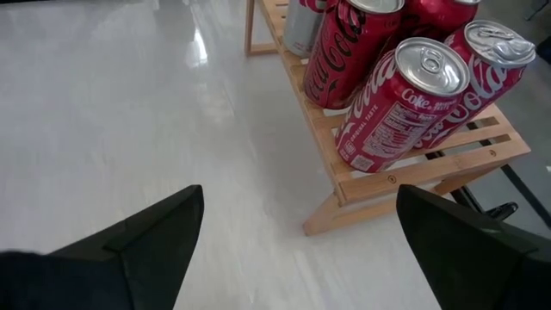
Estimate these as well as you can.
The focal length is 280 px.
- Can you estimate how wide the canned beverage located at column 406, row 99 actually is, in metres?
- roughly 0.059 m
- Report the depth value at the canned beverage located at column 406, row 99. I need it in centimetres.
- roughly 19.1 cm
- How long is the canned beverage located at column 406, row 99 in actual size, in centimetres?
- roughly 12.6 cm
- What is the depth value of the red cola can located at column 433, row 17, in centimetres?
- roughly 25.0 cm
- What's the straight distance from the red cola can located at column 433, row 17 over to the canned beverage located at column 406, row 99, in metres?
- roughly 0.116 m
